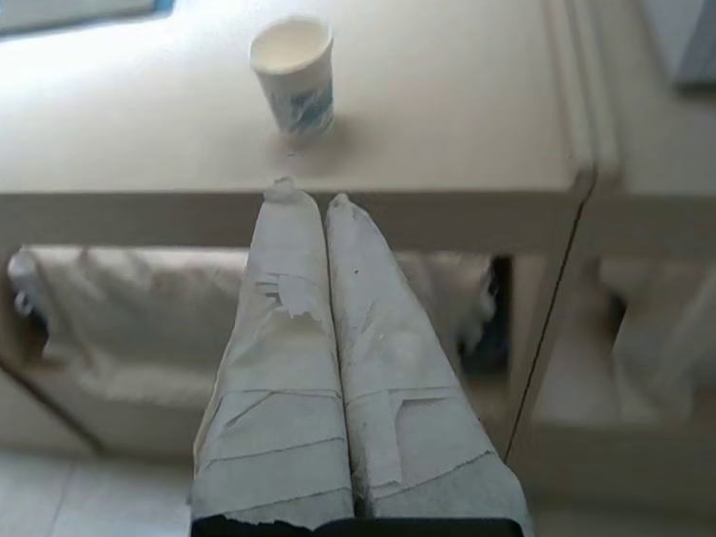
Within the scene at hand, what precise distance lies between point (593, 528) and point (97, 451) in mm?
1011

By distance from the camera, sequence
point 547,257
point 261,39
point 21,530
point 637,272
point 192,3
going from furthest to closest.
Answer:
point 21,530 → point 637,272 → point 192,3 → point 547,257 → point 261,39

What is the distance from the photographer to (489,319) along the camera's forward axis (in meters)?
0.902

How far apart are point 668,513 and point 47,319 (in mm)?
1167

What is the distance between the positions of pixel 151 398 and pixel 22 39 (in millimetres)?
575

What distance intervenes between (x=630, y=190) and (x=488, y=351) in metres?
0.464

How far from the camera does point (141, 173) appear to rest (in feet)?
1.875

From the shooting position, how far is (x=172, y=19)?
729mm

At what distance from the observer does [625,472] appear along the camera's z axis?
1.060 m

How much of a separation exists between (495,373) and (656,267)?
259mm

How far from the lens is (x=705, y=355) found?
873 mm

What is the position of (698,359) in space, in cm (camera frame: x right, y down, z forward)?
(43.9, 11.9, 87.9)

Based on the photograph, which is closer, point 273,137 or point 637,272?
point 273,137

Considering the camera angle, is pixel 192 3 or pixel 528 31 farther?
pixel 192 3

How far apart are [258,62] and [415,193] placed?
171 millimetres

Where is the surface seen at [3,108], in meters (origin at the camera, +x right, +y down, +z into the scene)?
(-0.409, -0.186, 0.660)

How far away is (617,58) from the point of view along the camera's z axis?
0.599 m

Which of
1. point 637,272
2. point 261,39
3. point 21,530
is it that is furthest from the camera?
point 21,530

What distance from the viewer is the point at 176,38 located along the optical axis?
0.705m

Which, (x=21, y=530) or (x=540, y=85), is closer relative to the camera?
(x=540, y=85)

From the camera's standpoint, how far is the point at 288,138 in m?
0.571

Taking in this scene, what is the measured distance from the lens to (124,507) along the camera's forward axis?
1.289m

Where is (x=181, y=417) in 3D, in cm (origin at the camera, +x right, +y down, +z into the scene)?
(-32.0, 26.8, 108.8)
